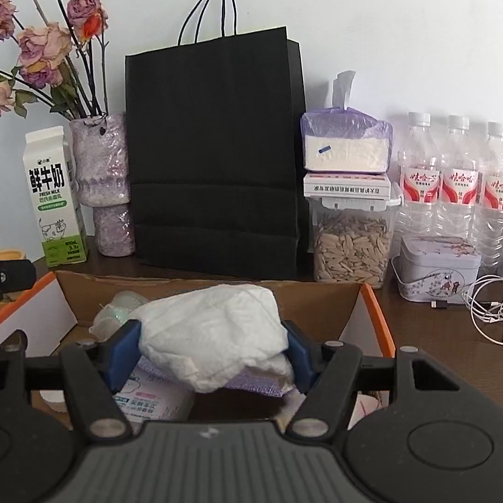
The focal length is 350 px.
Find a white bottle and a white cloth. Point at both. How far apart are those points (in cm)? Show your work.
White bottle: pixel (457, 193), depth ≈ 37.1 cm
White cloth: pixel (200, 336), depth ≈ 11.7 cm
Gap in the image plane ≈ 35.1 cm
Depth gap = 37.1 - 11.7 = 25.4 cm
Straight-line distance = √(gap in the image plane² + depth gap²) = √(35.1² + 25.4²) = 43.3 cm
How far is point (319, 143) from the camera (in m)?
0.353
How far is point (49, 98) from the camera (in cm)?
50.5
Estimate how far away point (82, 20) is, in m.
0.355
